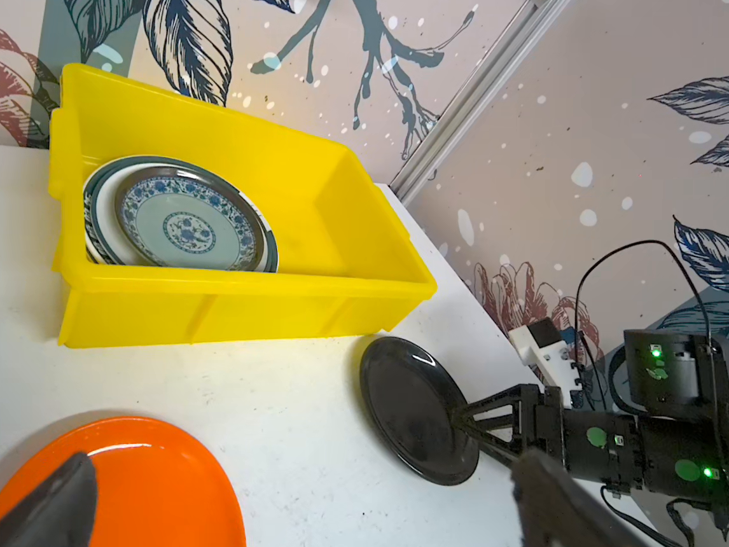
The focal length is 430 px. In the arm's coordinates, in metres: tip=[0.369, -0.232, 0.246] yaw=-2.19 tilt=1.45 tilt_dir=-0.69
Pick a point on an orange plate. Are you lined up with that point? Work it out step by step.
Orange plate: at (168, 544)
Where the gripper would land if lowered vertically: below the image
Gap right in the image ≈ 0.028 m
Gap up in the image ≈ 0.064 m
Image right, in the arm's axes = (cos(yaw), sin(yaw)) = (cos(-2.19), sin(-2.19)) = (-0.580, -0.814)
Image up, in the arm's axes = (-sin(yaw), cos(yaw)) = (0.814, -0.580)
Move = gap right × image right + gap up × image up = 0.028 × (-0.580, -0.814) + 0.064 × (0.814, -0.580) = (0.036, -0.060) m
Target = tip + move = (0.369, -0.232) + (0.036, -0.060) = (0.405, -0.292) m
Length of the move = √(0.036² + (-0.060)²) = 0.070 m
Lined up (within 0.02 m)? 0.070 ≥ 0.02, so no
